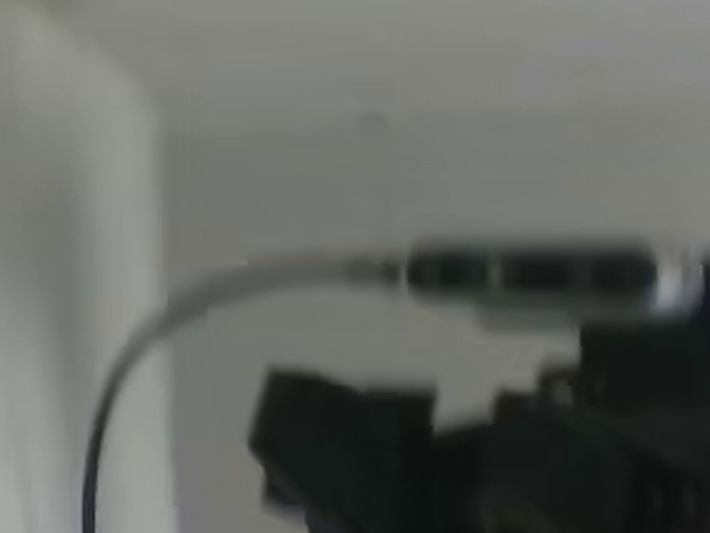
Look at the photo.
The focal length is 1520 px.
camera to the spot at pixel (361, 196) distance pls -> 32.1 in.
Is the spot at pixel (518, 123) at less than 50 in from the camera? -> Yes.
Judging from the image, how far is the spot at pixel (696, 101) from the spot at pixel (518, 123)? -> 3.5 in.
From where this photo was taken, how far away is the spot at pixel (326, 168)? -> 32.2 in.
How far away does the spot at pixel (528, 131) sit from the point where this was shot? -> 32.1 in.
Give me the depth of the spot at pixel (696, 101). -> 31.8 in.
How far from the camera would you say the spot at pixel (688, 178) is? -> 31.7 in.
How far does the spot at pixel (478, 206) lie from the point of view of this shot? -> 31.9 in.
